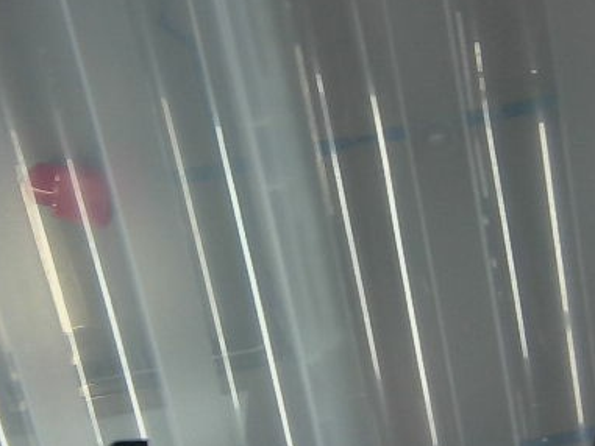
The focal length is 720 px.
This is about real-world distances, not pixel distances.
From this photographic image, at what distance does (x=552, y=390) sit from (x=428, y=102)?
0.144 metres

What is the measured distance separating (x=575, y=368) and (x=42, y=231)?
244 millimetres

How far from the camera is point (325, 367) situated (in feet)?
1.081

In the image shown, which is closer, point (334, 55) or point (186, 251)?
point (334, 55)

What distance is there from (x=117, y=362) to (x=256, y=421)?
69mm

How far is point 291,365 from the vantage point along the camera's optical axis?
33.0 cm

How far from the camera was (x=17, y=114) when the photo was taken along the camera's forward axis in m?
0.304

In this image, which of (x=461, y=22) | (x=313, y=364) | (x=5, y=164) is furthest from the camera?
(x=313, y=364)

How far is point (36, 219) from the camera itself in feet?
1.033

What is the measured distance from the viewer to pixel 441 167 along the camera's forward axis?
305 mm

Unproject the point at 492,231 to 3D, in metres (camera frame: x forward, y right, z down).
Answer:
(0.311, 0.085, 0.004)

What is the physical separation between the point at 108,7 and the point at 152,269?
0.112m

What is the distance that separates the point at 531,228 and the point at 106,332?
0.632ft

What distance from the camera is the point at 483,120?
299 mm

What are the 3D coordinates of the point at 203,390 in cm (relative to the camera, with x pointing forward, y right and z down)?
(33.4, -4.2, 7.6)

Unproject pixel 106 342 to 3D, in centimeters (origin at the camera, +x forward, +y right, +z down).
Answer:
(32.9, -8.5, 5.3)

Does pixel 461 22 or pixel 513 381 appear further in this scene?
pixel 513 381

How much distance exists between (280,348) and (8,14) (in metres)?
0.182

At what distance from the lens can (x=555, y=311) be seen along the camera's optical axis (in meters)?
0.319

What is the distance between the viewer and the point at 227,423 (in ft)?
1.106

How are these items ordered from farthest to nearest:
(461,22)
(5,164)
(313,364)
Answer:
(313,364) > (5,164) > (461,22)

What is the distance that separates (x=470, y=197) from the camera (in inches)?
12.10
